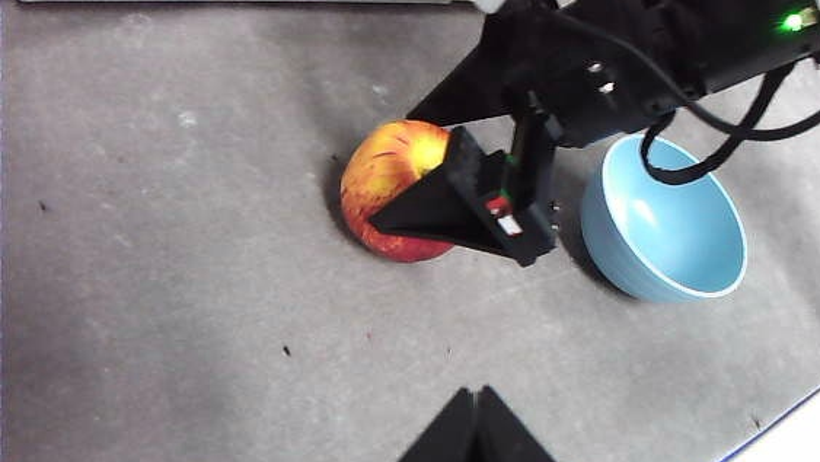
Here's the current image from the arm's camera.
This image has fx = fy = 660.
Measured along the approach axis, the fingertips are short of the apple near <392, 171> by 0.211 m.
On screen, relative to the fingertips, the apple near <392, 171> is higher.
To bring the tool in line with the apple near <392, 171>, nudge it left.
